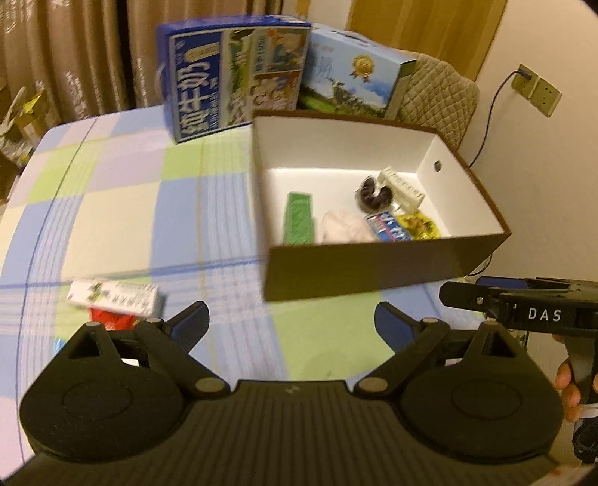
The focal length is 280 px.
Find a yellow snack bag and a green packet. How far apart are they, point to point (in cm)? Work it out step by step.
Yellow snack bag: pixel (418, 224), depth ≈ 41.9 cm
Green packet: pixel (298, 219), depth ≈ 33.8 cm
Gap across the image ≈ 19.7 cm
Depth gap = 41.9 − 33.8 = 8.1 cm
Distance = √(gap across the image² + depth gap²) = √(19.7² + 8.1²) = 21.3 cm
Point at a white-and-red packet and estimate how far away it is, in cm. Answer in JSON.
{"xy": [113, 301], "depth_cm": 26.8}
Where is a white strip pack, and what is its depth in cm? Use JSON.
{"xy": [402, 183], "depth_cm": 43.7}
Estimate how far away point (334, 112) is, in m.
0.57
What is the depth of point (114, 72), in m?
1.03
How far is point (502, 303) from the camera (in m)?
0.14
